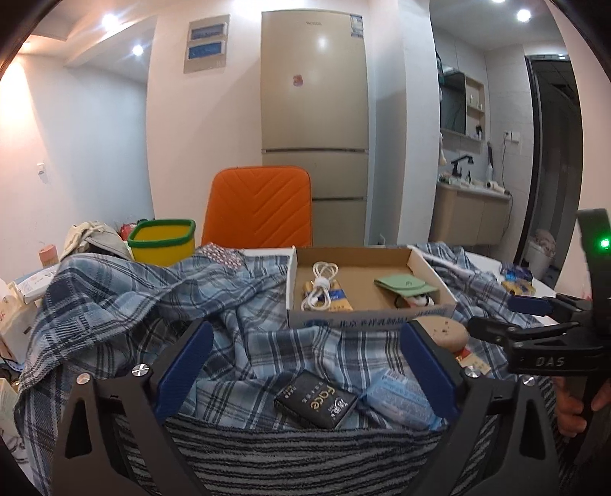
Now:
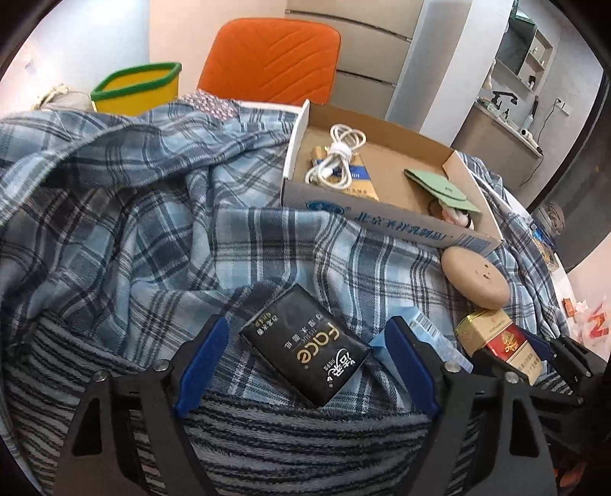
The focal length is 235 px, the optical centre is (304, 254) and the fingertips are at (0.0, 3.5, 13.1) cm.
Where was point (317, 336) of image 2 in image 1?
[321, 393]
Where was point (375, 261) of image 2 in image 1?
[357, 350]
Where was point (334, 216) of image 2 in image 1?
[322, 328]
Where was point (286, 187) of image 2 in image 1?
[289, 315]
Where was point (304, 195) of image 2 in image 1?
[302, 317]
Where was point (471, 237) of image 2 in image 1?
[428, 310]
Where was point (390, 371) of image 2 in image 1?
[377, 410]
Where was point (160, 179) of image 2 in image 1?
[206, 316]
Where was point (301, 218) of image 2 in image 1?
[301, 333]
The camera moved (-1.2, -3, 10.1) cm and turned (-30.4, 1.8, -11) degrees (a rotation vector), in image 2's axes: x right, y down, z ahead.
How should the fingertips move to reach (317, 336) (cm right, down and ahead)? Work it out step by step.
In image 1: (321, 393)
Lens distortion: too large to triangulate
Depth ≈ 12.5 cm
Right of the camera ≈ 0.7 cm
Down from the camera ≈ 4.6 cm
From the fingertips = (right, down, depth) − fingertips = (0.7, 4.6, 12.5) − (0.0, 3.5, 13.1) = (0.7, 1.1, -0.6) cm
Between the fingers? yes
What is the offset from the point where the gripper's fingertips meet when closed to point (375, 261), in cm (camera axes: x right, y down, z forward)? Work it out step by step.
In image 1: (357, 350)
Lens distortion: small
Corrected for the turn = (357, 350) rotated by (30.4, -1.8, 11) degrees = (339, 228)
Disparity in x = 339 − 375 = -36 px
Pixels from centre = 339 − 304 = 35 px
Depth = (focal length × move right − pixels from centre × move ahead) ÷ disparity = (235 × (-1.2) − 35 × 10.1) ÷ (-36) = (-282 − 353.5) ÷ (-36) = -635.5 ÷ (-36) = 17.7 cm
Right of the camera ≈ 5.6 cm
Down from the camera ≈ 0.5 cm
From the fingertips = (right, down, depth) − fingertips = (5.6, 0.5, 17.7) − (0.0, 3.5, 13.1) = (5.6, -3.0, 4.6) cm
Between the fingers? no
